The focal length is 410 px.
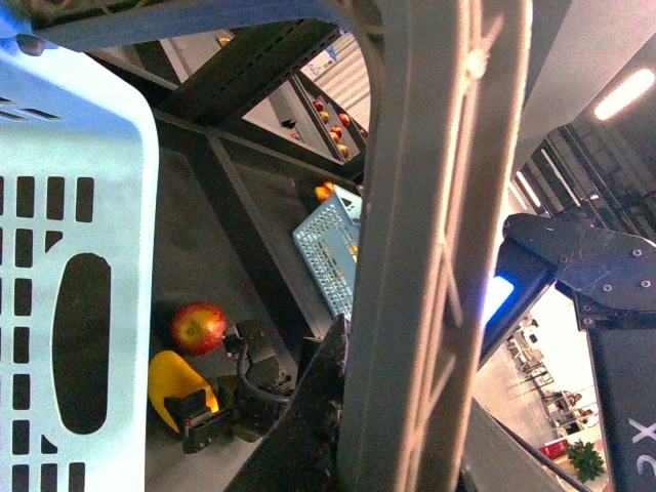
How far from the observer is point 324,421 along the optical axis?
6.7 cm

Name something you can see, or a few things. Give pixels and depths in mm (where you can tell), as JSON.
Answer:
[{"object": "mango", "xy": [172, 381], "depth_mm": 506}, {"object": "handle", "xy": [431, 256]}, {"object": "basket wall", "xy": [62, 205], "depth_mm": 222}]

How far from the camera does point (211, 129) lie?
2.841 feet

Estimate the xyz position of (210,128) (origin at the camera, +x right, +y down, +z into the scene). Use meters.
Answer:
(-0.249, -0.261, 0.866)

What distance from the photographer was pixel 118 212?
22.7cm

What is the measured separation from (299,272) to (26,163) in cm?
79.9

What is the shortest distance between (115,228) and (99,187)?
24 mm

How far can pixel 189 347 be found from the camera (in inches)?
21.87

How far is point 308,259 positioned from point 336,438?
38.96 inches

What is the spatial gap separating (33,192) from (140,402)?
0.132 metres

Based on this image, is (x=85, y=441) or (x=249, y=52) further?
(x=249, y=52)

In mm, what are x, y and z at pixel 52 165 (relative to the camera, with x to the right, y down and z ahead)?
(-148, -46, 218)

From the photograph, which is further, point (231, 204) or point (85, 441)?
point (231, 204)

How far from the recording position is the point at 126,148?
221mm

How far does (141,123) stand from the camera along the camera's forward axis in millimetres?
216

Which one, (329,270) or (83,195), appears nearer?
(83,195)

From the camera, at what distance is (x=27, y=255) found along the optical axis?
0.224 meters

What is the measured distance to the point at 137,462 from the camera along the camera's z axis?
0.779 feet
